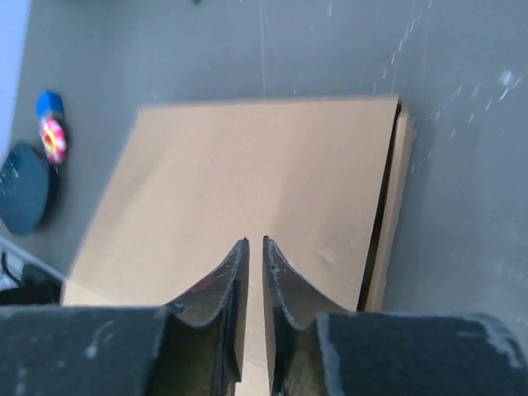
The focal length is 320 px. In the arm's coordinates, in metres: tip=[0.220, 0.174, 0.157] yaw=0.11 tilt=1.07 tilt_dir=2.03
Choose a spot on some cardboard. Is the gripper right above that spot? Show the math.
Cardboard: at (208, 176)
Going straight down, the gripper lands at: (311, 241)
Error right in the image ≈ -0.090 m
Error up in the image ≈ 0.050 m
Image right, in the arm's axes = (cos(yaw), sin(yaw)) = (cos(0.11), sin(0.11)) = (0.994, 0.110)
Image up, in the arm's axes = (-sin(yaw), cos(yaw)) = (-0.110, 0.994)
Move = error right * image right + error up * image up = -0.090 * (0.994, 0.110) + 0.050 * (-0.110, 0.994) = (-0.095, 0.040) m
Goal = tip + move = (0.220, 0.174) + (-0.095, 0.040) = (0.125, 0.214) m
Length of the move = sqrt((-0.095)^2 + 0.040^2) = 0.103 m
Lined up (within 0.02 m)? 0.103 >= 0.02, so no
